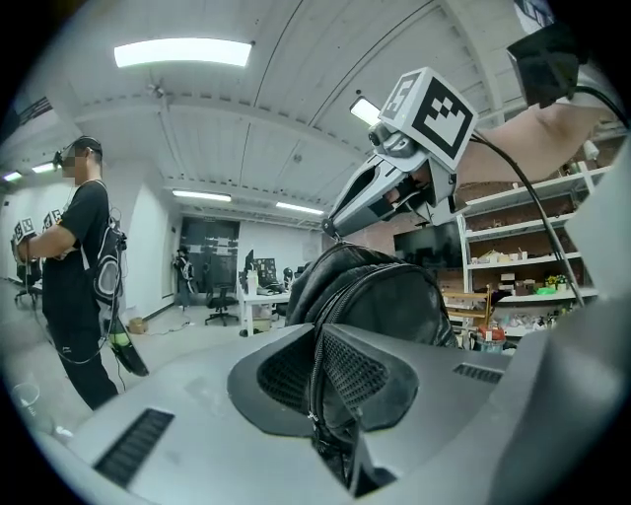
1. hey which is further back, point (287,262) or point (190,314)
point (287,262)
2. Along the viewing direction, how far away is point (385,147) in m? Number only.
0.13
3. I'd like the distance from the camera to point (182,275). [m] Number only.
3.09
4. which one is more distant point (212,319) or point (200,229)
point (200,229)
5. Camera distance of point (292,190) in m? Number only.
3.34
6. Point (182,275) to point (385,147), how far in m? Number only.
4.76
